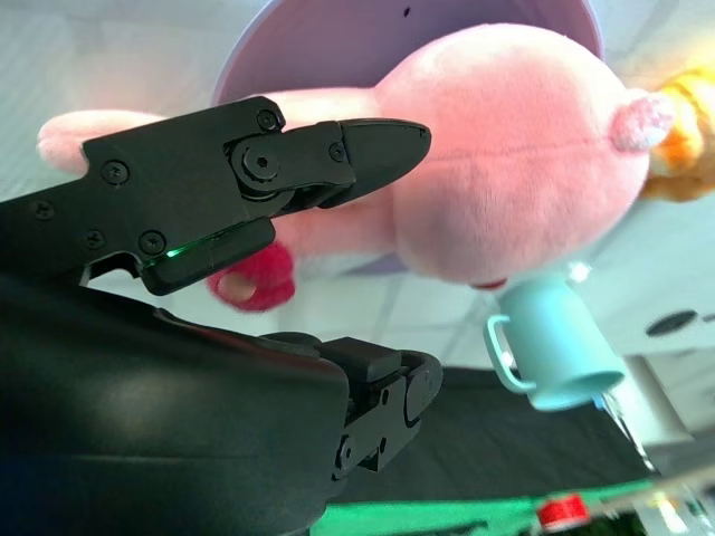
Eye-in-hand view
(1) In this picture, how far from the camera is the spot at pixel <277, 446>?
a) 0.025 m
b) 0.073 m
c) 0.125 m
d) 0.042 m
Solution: b)
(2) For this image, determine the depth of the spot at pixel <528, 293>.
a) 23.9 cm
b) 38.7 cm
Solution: b)
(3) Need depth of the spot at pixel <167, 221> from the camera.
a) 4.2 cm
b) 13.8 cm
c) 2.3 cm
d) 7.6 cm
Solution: d)
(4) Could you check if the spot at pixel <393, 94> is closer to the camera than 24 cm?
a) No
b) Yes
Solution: b)
